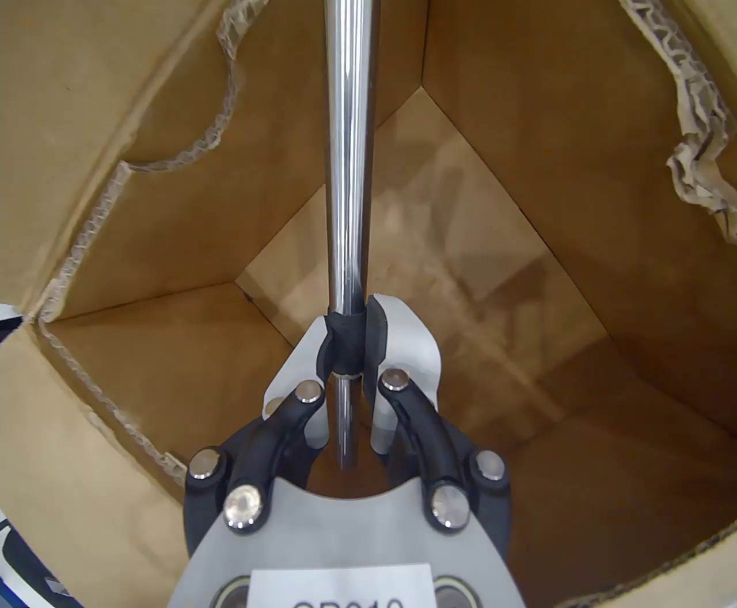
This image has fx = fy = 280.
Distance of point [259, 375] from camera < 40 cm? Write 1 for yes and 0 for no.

1

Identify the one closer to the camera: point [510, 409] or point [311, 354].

Point [311, 354].

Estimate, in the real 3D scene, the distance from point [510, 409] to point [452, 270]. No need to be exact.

13 cm.

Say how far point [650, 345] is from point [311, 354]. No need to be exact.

23 cm.

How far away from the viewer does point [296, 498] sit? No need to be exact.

6 cm.

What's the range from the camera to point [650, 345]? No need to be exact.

18 cm.

